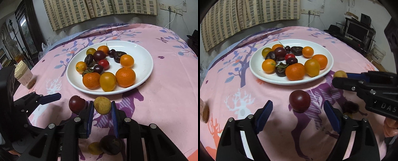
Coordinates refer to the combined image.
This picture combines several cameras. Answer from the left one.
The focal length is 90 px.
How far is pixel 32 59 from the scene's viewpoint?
1.457m

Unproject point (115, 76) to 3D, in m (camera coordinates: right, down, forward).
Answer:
(0.033, -0.009, 0.175)

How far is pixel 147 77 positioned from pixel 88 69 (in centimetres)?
14.8

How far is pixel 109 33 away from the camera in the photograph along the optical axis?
0.484 metres

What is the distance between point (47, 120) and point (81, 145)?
0.385 feet

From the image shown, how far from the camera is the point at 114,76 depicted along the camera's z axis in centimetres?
17.2

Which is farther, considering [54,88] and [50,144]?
[54,88]

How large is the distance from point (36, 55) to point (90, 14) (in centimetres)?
133.1

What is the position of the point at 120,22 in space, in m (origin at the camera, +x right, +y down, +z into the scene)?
(0.253, -0.708, 0.843)

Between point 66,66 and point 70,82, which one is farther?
point 66,66

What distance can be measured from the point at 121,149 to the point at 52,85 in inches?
10.86

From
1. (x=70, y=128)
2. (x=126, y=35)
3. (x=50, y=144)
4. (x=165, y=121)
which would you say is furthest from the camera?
(x=126, y=35)

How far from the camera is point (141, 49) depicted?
24.6 centimetres

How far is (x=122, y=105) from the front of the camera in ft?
0.549

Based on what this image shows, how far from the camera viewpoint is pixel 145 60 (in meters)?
0.221

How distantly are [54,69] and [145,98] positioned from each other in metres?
0.358

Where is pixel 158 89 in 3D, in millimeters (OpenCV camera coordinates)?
(136, 20, 165)

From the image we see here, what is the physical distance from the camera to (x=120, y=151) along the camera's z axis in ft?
0.319

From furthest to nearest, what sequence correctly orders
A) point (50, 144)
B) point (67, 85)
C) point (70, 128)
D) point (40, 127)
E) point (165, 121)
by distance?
point (67, 85) > point (40, 127) > point (165, 121) > point (70, 128) > point (50, 144)

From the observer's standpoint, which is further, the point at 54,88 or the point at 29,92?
the point at 29,92

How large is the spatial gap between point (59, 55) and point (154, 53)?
461mm

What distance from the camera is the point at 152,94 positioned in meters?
0.162

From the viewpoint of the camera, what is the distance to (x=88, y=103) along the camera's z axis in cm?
18.7
